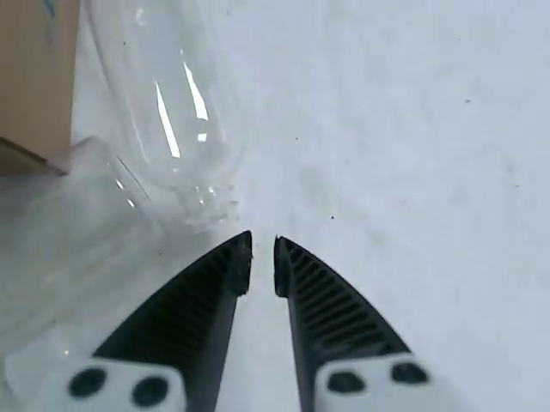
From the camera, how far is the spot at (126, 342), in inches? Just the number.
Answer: 3.5
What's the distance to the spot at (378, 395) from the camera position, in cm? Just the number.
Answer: 7.1
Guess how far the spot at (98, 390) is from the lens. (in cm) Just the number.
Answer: 7.2
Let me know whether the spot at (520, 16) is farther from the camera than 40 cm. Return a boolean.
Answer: False
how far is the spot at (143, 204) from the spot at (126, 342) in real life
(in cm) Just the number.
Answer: 7.9
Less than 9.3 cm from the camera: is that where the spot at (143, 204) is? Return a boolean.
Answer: False
